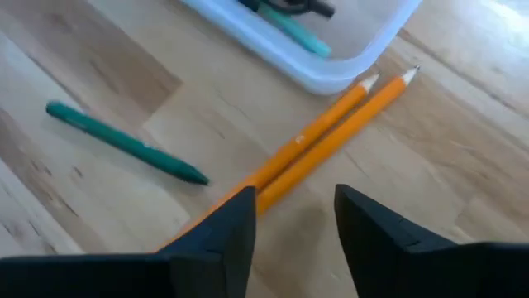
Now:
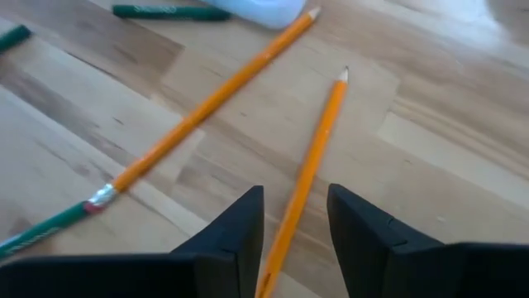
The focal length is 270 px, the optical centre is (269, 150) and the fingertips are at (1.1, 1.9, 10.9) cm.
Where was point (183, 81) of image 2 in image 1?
[172, 133]
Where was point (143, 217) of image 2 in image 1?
out of view
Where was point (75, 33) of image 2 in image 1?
[44, 31]
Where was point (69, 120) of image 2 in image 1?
[14, 155]
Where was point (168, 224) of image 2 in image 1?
out of view
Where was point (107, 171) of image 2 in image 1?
[50, 241]
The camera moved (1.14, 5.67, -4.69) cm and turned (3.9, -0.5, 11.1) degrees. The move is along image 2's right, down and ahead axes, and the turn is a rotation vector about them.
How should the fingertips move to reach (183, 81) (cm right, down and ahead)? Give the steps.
Same point in image 1: (172, 133)
Lens distortion: small
Corrected for the turn = (172, 133) rotated by (-3.9, 0.5, -11.1) degrees = (175, 170)
Shift in y = 170 − 81 = 89 px
Pixels from centre = 170 − 150 = 20 px
Depth = (focal length × move down − pixels from centre × move ahead) / shift = (270 × 5.67 − 20 × (-4.69)) / 89 = (1530.9 − (-93.8)) / 89 = 1624.7 / 89 = 18.3 cm
Right of the camera = (x − centre x) × depth / focal length = (183 − 269) × 18.3 / 270 = -5.8 cm
Down from the camera = (y − centre y) × depth / focal length = (81 − 150) × 18.3 / 270 = -4.7 cm
From the fingertips = (right, down, depth) − fingertips = (-5.8, -4.7, 18.3) − (1.1, 1.9, 10.9) = (-6.9, -6.6, 7.4) cm
Would the fingertips close on that exact spot? no
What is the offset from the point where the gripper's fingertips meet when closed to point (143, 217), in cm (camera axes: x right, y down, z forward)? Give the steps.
Same point in image 1: out of view, so can't triangulate
Depth ≈ 15.8 cm
Right of the camera = (x − centre x) × depth / focal length = (143 − 269) × 15.8 / 270 = -7.4 cm
Down from the camera = (y − centre y) × depth / focal length = (217 − 150) × 15.8 / 270 = 3.9 cm
From the fingertips = (right, down, depth) − fingertips = (-7.4, 3.9, 15.8) − (1.1, 1.9, 10.9) = (-8.5, 2.0, 4.9) cm
Would the fingertips close on that exact spot? no
